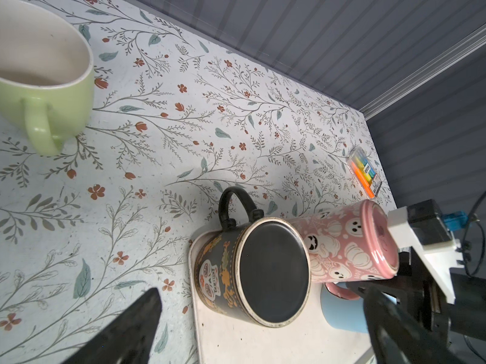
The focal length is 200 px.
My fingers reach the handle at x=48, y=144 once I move 17.5 centimeters to the left, 3.8 centimeters up and 10.5 centimeters forward.
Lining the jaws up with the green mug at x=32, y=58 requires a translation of 23.1 centimeters to the left and 10.0 centimeters up.
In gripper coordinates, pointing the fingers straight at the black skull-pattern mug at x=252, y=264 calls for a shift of 0.7 centimeters to the left and 7.2 centimeters down.
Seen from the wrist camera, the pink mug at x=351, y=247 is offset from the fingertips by 10.2 centimeters to the right.
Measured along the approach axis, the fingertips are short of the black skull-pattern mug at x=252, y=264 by 8.7 centimeters.
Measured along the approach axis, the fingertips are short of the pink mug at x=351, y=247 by 11.1 centimeters.
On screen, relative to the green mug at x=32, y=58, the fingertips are lower.
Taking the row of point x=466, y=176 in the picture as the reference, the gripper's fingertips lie below it.
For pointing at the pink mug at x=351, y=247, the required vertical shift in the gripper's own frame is down.
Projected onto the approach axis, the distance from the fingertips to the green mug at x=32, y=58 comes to 18.0 centimeters.
